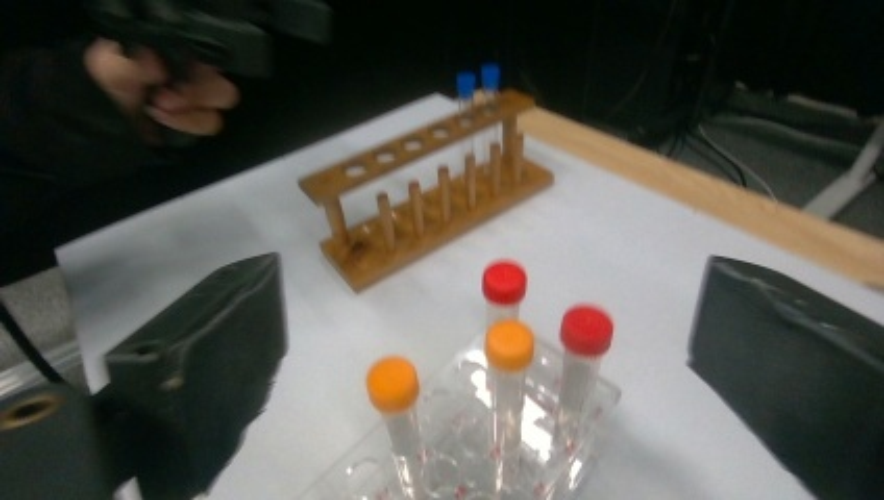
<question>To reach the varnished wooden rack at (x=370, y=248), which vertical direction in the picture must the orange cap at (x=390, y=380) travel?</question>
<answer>up</answer>
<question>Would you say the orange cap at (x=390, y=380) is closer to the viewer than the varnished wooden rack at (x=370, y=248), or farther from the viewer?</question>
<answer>closer</answer>
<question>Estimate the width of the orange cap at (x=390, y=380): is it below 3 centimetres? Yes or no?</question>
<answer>Yes.</answer>
